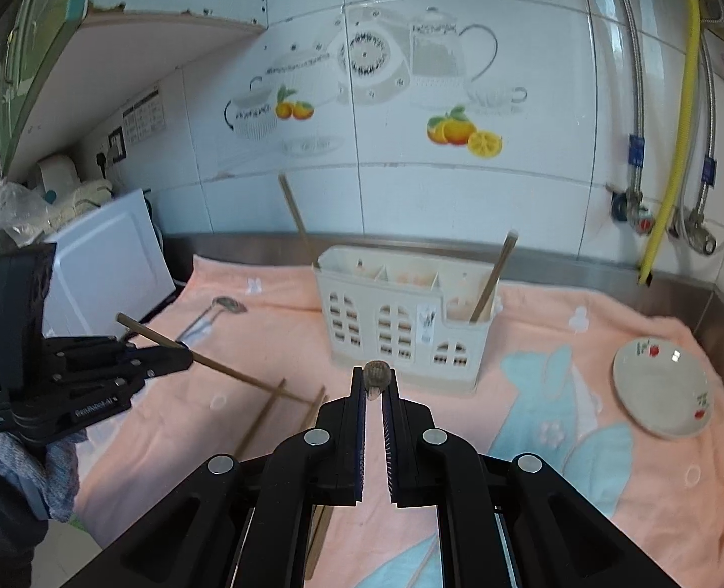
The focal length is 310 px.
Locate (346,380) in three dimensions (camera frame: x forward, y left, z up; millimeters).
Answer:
(379, 20, -108)

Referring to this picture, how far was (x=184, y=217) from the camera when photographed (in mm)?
586

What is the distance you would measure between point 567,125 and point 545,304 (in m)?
0.254

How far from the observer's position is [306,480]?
6.2 centimetres

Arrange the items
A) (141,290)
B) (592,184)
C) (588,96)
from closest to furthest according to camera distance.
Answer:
(588,96), (592,184), (141,290)

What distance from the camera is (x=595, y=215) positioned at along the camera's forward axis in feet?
1.080

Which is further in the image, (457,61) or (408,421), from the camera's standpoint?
(457,61)

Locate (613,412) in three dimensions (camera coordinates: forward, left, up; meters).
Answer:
(0.268, -0.313, -0.146)

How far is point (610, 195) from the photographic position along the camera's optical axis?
30.5cm

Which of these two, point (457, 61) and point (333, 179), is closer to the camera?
point (457, 61)

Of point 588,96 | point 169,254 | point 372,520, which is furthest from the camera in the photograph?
point 169,254

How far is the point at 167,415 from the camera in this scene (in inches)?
13.02

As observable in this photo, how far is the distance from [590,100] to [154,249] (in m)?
0.781

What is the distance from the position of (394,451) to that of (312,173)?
44.0 centimetres

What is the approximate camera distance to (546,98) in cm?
27.6

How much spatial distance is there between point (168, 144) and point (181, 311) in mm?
348

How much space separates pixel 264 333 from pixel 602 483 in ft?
1.640

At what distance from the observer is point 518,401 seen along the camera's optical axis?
0.319 meters

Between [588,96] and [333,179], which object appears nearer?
[588,96]

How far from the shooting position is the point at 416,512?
229 mm

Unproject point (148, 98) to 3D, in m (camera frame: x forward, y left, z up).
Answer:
(0.437, 0.455, 0.416)

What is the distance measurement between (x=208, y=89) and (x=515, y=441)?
2.252 feet

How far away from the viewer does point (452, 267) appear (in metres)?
0.325
